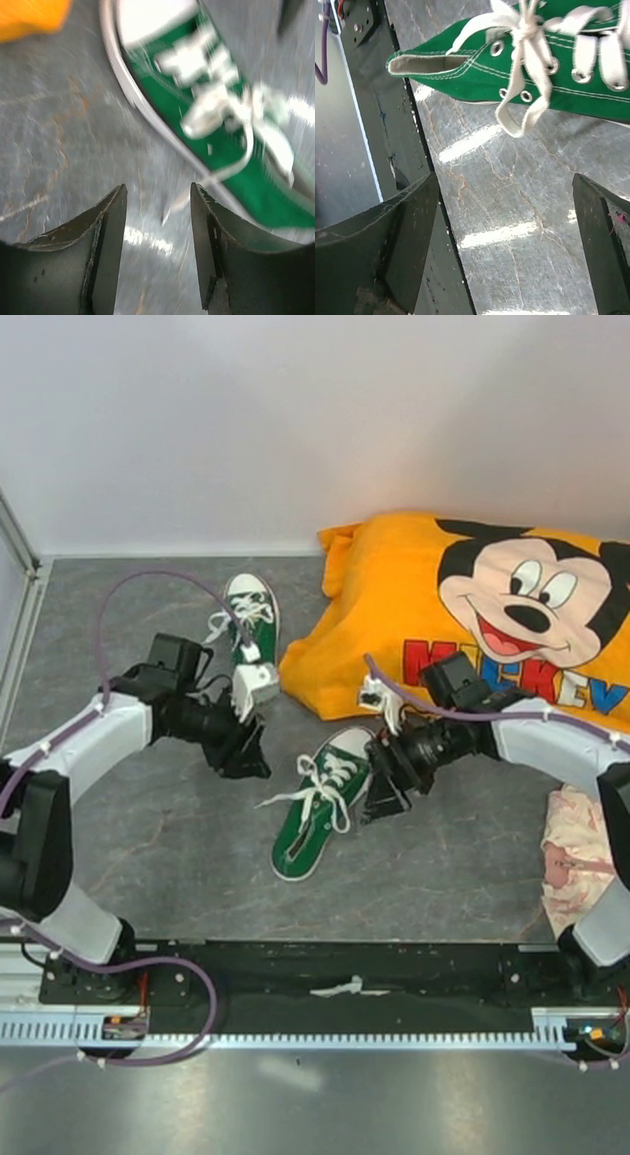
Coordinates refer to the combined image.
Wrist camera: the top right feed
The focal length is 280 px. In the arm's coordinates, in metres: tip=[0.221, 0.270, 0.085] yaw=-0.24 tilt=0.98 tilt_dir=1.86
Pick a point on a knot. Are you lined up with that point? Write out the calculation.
Knot: at (525, 29)
Where the gripper would land if lowered vertically: (567, 165)
Offset right in the image ≈ 0.012 m (measured in the arm's xy plane; from this camera angle, the point appears left of the landing spot)
Offset up in the image ≈ 0.076 m
Image right, in the arm's axes = (cos(yaw), sin(yaw)) = (cos(-0.24), sin(-0.24)) = (0.971, -0.238)
Image up, in the arm's axes = (-sin(yaw), cos(yaw)) = (0.238, 0.971)
Move = offset right × image right + offset up × image up = 0.012 × (0.971, -0.238) + 0.076 × (0.238, 0.971) = (0.030, 0.071) m
Goal = tip + move = (0.221, 0.270) + (0.030, 0.071) = (0.251, 0.341) m
Length of the move = √(0.030² + 0.071²) = 0.077 m
Lined up (within 0.02 m)? 0.077 ≥ 0.02, so no
